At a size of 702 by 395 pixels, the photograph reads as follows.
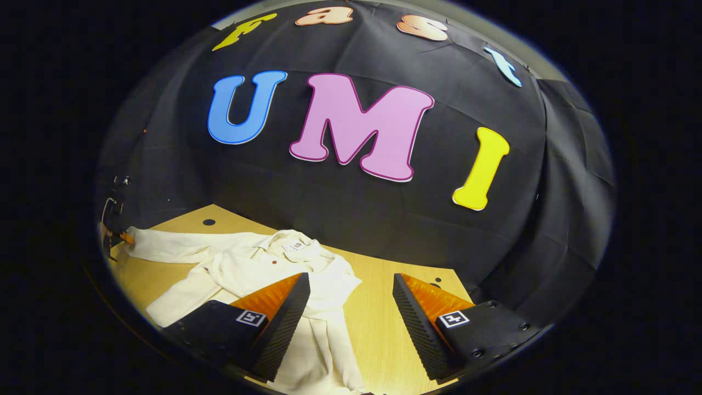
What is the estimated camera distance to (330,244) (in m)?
0.596

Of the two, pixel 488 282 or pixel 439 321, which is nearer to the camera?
pixel 439 321

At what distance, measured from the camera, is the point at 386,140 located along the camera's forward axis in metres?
0.425

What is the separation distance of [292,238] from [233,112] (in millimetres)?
543

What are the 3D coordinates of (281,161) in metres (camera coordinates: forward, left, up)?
(0.486, 0.214, 0.139)

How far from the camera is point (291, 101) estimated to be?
0.406m

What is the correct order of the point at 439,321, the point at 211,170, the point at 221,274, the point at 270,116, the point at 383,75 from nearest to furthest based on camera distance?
the point at 439,321 → the point at 221,274 → the point at 383,75 → the point at 270,116 → the point at 211,170

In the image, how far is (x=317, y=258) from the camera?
498 mm

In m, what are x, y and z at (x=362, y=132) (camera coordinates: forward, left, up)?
(0.423, -0.027, 0.205)

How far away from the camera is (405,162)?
44.0 cm

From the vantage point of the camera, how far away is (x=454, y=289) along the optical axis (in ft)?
1.377

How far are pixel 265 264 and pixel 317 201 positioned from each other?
263 millimetres

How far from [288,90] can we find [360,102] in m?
0.222

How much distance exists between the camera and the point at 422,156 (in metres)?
0.433

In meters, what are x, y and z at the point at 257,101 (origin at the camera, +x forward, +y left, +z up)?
(0.402, 0.298, 0.356)

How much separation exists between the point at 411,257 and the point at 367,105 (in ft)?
1.849

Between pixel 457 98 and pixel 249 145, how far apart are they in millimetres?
667

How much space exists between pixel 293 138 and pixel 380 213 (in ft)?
1.168

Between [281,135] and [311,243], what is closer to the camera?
[281,135]

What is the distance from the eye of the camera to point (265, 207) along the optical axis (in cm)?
57.4

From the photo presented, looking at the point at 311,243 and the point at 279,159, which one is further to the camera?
the point at 311,243

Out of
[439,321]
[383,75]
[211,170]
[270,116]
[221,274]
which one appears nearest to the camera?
[439,321]

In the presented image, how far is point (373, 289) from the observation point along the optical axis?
1.351 feet
